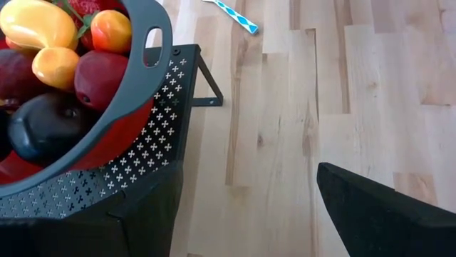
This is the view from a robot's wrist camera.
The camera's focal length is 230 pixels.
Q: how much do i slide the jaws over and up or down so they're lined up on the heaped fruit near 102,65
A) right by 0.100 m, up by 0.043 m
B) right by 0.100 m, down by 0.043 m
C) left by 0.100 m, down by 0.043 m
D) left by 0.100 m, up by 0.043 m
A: D)
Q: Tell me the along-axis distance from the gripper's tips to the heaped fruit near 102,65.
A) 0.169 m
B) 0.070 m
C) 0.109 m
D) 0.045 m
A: B)
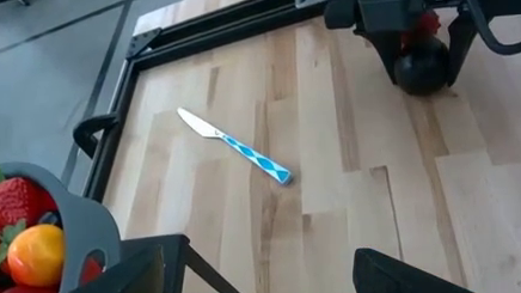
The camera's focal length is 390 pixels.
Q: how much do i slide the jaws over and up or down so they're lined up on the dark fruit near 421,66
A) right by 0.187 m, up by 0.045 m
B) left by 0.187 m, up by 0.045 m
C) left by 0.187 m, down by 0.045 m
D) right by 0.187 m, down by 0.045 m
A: A)
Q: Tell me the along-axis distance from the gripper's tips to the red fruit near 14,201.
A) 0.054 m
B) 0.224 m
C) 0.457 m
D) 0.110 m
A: D)
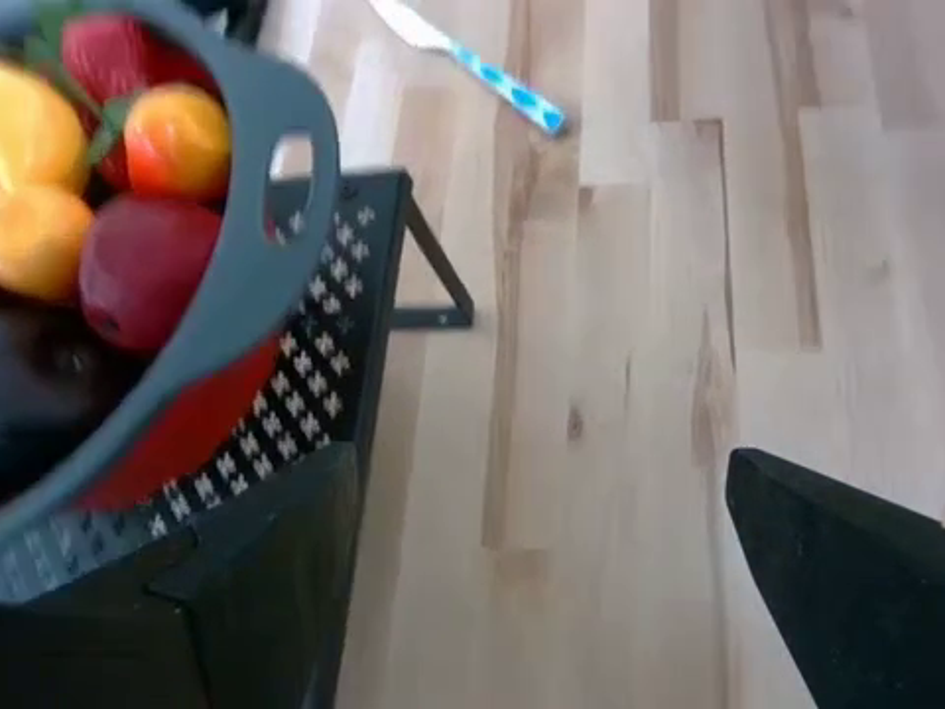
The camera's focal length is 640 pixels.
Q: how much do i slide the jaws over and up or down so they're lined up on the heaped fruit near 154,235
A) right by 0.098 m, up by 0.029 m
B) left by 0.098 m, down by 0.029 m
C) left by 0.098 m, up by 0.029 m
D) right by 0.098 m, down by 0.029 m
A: C)
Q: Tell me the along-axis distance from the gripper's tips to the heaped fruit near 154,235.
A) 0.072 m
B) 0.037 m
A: A)
